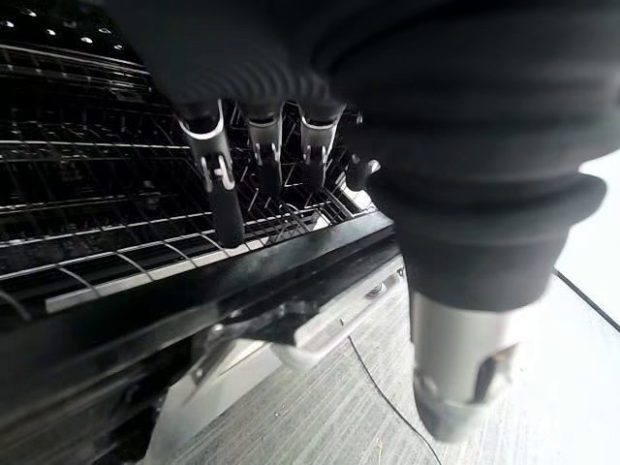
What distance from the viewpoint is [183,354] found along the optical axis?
4.11 inches

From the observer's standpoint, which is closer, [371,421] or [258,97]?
[258,97]

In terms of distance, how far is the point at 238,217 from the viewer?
14.0 centimetres

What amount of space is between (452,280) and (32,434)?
0.113 meters

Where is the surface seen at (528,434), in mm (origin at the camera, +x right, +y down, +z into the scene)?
(678, 590, 954)

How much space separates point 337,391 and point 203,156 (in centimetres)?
78.0

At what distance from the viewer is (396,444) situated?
770mm

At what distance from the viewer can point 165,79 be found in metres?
0.075

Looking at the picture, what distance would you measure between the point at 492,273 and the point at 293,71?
6.2 cm

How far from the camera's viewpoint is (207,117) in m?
0.106

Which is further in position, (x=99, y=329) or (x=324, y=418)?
(x=324, y=418)

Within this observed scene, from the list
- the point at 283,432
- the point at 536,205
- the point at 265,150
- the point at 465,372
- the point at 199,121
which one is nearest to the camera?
the point at 536,205

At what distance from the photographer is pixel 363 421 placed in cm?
76.3

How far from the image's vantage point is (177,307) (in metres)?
0.104

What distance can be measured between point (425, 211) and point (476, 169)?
12 millimetres

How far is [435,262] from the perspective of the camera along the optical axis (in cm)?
6.9

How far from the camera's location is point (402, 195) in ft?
0.214

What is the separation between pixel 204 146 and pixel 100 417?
97mm

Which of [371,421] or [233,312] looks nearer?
[233,312]

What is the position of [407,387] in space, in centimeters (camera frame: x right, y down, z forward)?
(28.3, 42.4, 92.8)

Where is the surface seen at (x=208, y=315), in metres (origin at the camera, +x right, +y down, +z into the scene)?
(-0.037, 0.023, 0.105)

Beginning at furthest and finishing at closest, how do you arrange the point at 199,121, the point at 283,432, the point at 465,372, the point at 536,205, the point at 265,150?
the point at 283,432, the point at 265,150, the point at 199,121, the point at 465,372, the point at 536,205
